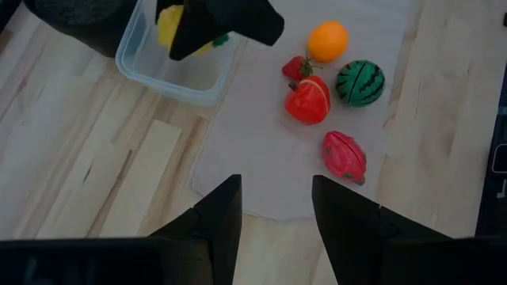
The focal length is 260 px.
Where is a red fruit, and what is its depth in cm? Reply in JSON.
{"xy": [298, 70], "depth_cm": 35.4}
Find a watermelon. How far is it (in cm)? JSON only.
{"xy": [360, 84], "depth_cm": 32.3}
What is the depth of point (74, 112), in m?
0.350
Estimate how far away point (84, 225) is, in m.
0.326
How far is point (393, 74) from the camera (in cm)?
39.0
